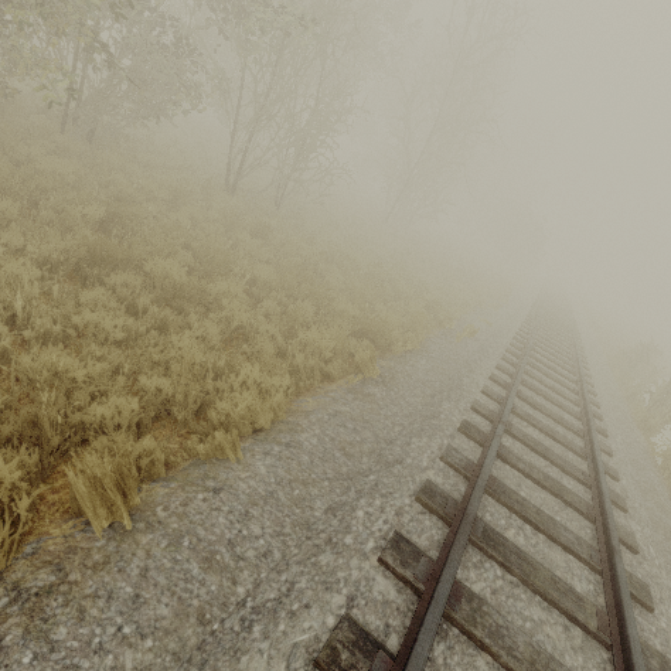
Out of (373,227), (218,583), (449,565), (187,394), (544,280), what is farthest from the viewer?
(544,280)

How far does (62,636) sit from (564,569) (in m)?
4.29

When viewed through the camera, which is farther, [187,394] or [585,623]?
[187,394]

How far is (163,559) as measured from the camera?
9.62 ft

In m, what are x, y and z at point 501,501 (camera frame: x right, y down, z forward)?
(1.84, 1.83, 4.97)

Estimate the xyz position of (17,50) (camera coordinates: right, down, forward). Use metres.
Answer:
(-6.48, -5.83, 9.38)

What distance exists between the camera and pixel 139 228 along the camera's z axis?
25.6ft

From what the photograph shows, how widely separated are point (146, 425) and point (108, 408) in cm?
50

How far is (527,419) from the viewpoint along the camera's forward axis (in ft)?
24.8

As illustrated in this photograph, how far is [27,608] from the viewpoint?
94.7 inches

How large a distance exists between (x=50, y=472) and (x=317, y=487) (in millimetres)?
2197

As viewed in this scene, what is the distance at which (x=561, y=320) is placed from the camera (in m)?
22.2

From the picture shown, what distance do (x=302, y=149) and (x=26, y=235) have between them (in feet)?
33.6

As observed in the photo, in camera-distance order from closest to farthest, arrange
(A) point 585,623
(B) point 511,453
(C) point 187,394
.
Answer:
(A) point 585,623
(C) point 187,394
(B) point 511,453

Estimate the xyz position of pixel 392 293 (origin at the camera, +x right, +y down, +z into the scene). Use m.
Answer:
(1.67, -1.21, 12.96)

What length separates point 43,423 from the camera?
3661 mm

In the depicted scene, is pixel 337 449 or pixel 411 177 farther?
pixel 411 177

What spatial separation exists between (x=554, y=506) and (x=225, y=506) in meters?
4.12

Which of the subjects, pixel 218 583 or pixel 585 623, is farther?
pixel 585 623

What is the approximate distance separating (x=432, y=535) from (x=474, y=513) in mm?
480

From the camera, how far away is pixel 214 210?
1102cm

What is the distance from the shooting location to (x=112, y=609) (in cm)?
256
